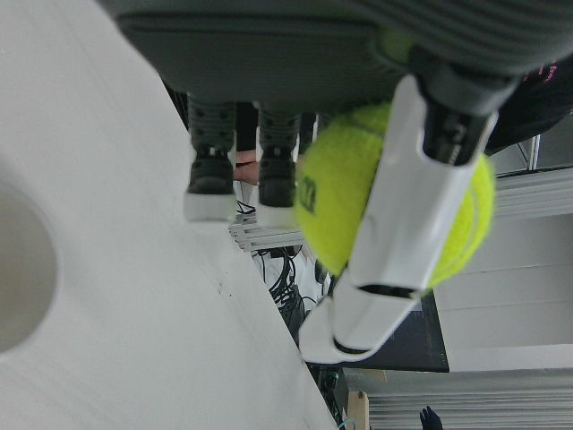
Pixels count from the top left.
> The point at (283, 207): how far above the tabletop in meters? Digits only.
0.245
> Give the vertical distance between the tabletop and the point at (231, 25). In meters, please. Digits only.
0.271
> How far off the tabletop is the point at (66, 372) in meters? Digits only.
0.000
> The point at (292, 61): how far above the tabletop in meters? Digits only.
0.278
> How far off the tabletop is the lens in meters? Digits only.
0.297
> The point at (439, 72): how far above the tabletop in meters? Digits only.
0.305
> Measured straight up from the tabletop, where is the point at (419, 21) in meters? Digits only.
0.302
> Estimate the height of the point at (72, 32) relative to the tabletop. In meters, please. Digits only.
0.000
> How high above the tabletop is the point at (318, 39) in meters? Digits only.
0.285
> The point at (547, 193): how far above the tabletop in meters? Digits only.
0.486
